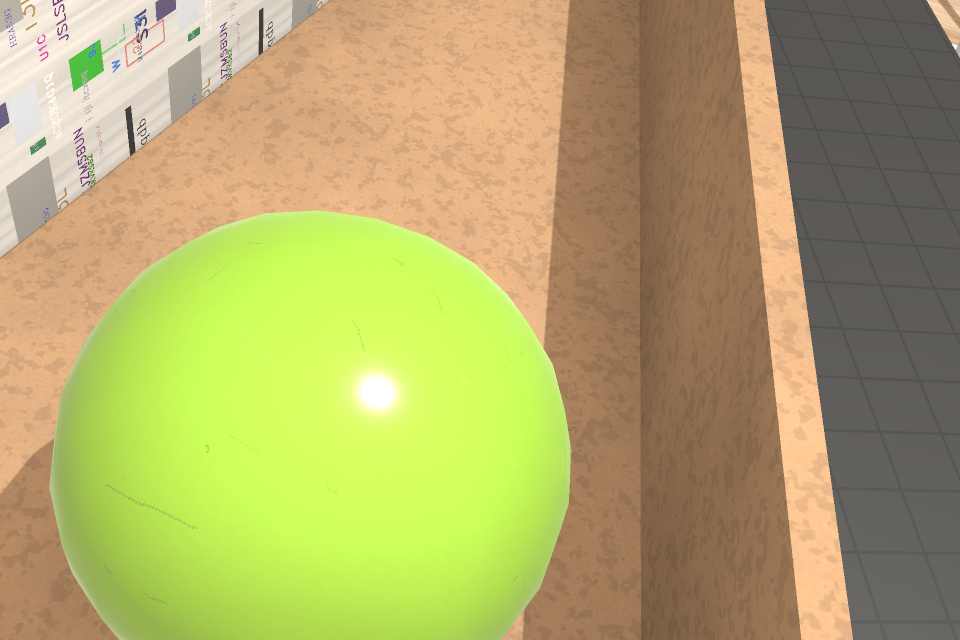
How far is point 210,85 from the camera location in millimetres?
287

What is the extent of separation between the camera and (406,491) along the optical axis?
0.456ft

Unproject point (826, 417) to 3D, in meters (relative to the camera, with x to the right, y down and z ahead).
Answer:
(0.081, 0.023, 0.255)

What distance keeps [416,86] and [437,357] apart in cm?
17.6

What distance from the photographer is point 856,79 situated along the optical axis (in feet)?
1.146

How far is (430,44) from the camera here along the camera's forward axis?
320mm

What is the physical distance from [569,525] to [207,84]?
0.151m

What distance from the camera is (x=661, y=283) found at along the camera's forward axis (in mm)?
246

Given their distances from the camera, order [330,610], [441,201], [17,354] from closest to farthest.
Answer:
1. [330,610]
2. [17,354]
3. [441,201]

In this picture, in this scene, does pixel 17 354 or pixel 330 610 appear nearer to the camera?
pixel 330 610

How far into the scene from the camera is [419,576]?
142 mm

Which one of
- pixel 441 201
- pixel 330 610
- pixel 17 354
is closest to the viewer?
pixel 330 610

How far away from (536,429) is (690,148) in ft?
0.356

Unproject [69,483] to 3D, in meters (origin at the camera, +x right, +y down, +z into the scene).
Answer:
(-0.056, 0.022, 0.150)

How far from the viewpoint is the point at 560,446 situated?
6.39 inches

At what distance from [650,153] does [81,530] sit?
0.607ft

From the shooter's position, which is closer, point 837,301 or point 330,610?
point 330,610

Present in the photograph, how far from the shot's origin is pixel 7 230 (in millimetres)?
240

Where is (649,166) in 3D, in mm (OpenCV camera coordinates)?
(44, -40, 285)

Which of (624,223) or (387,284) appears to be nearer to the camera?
(387,284)

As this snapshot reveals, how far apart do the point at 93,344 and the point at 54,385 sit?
0.076m

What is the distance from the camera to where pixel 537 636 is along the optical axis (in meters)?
0.205

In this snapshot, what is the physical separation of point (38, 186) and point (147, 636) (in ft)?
0.424
